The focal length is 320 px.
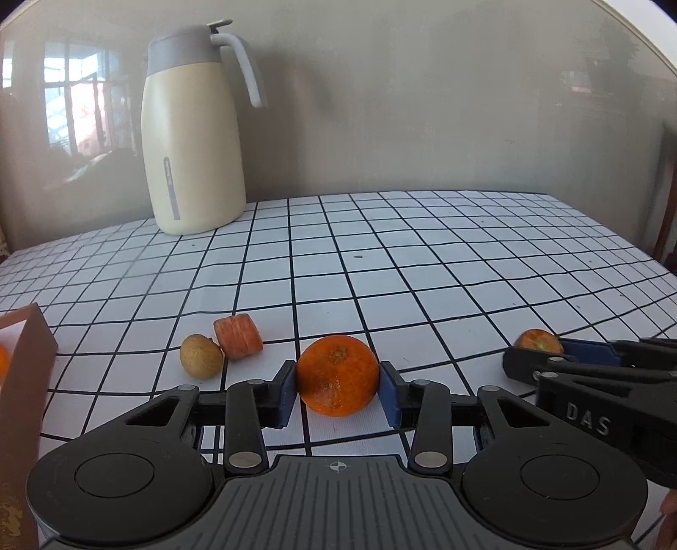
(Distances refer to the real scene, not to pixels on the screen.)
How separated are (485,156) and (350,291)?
1.467 feet

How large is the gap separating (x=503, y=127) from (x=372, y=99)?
0.262m

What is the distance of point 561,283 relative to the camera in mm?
261

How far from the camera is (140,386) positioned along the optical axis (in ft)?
0.558

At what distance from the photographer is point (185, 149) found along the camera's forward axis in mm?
314

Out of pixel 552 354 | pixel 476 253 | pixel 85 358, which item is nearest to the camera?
pixel 552 354

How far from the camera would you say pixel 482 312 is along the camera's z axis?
230 mm

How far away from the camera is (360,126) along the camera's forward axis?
46.1 centimetres

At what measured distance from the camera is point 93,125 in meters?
0.367

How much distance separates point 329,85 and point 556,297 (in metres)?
0.432

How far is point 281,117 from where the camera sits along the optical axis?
43.7 cm

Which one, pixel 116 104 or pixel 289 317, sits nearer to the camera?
pixel 289 317

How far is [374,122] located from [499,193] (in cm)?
26.2

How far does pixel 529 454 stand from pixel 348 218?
0.366 meters

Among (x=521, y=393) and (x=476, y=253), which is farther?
(x=476, y=253)

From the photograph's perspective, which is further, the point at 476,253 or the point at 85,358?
the point at 476,253

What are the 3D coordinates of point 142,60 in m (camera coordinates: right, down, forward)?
(-0.319, -0.379, 0.333)

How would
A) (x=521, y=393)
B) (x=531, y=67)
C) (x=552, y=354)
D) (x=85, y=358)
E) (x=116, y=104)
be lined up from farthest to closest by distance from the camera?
1. (x=531, y=67)
2. (x=116, y=104)
3. (x=85, y=358)
4. (x=521, y=393)
5. (x=552, y=354)

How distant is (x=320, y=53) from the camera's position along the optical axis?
388mm

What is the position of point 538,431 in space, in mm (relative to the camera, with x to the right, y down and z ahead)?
(51, 35, 63)

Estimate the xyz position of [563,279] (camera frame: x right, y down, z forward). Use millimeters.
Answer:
(232, -14, 267)

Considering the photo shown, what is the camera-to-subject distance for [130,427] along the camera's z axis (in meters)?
0.063

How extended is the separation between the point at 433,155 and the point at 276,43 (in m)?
0.326
